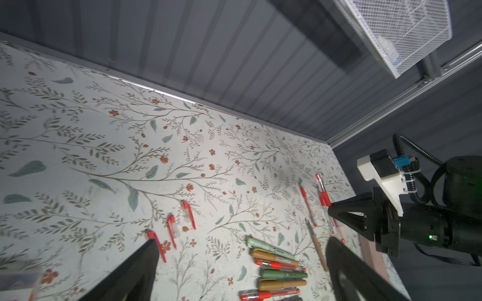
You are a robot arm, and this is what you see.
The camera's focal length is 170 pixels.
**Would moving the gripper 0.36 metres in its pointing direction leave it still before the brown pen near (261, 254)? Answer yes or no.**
no

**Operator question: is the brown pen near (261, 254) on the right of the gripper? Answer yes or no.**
yes

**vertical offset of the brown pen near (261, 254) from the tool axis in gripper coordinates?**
0.247 metres down

